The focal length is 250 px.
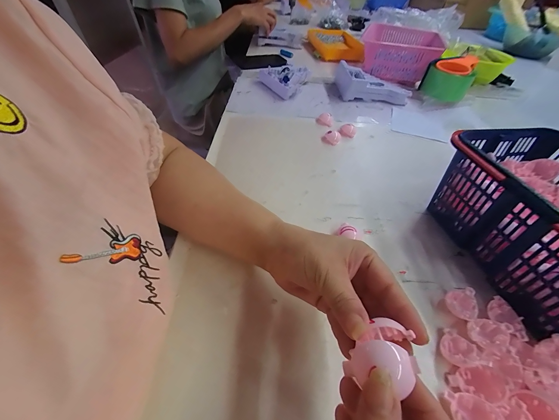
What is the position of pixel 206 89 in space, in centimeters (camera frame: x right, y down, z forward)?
(-26.2, -43.0, 91.4)

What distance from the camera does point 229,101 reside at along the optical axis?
585 mm

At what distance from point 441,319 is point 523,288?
0.281 feet

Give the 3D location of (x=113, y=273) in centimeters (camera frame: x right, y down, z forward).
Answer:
(-12.6, 4.8, 19.3)

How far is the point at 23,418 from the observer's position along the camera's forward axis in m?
0.137

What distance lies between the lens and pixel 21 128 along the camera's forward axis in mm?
147

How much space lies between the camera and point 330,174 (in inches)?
16.26

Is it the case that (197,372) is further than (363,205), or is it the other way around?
(363,205)

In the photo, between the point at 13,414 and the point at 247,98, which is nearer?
the point at 13,414

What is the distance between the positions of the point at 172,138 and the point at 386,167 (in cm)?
33.9

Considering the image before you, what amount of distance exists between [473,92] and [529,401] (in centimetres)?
79.4

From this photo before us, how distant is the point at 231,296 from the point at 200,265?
0.172 ft

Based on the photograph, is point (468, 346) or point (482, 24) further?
point (482, 24)

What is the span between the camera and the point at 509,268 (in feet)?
0.872

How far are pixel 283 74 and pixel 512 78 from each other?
713 mm

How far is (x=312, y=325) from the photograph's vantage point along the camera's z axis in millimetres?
245

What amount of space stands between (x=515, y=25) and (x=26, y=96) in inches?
67.74

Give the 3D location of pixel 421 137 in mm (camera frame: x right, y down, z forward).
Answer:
(297, -151, 531)

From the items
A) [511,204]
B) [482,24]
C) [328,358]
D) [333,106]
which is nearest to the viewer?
[328,358]

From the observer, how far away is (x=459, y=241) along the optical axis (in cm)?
32.6

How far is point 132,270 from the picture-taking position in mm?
208

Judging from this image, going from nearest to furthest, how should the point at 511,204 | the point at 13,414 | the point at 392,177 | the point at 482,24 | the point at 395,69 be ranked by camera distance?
the point at 13,414 → the point at 511,204 → the point at 392,177 → the point at 395,69 → the point at 482,24

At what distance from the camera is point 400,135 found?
52.6 centimetres
